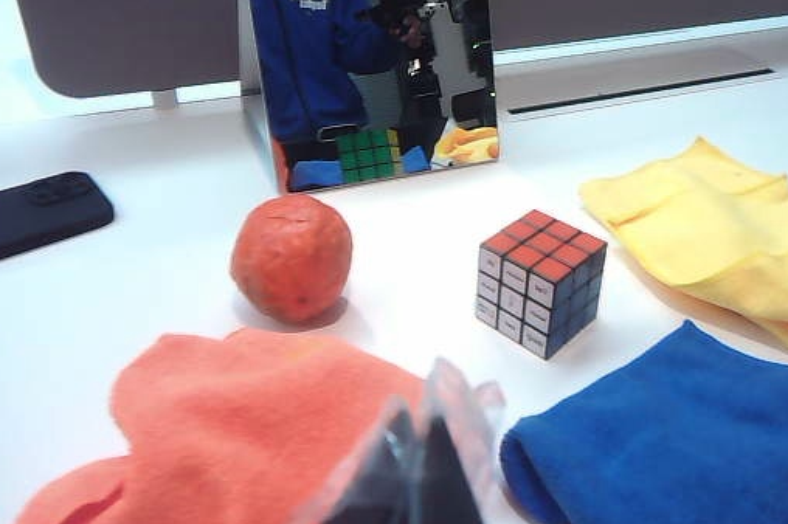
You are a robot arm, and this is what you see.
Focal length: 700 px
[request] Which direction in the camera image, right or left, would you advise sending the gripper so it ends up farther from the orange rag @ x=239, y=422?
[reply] right
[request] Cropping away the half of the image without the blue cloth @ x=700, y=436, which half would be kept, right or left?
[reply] right
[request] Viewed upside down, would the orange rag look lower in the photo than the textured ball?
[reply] no
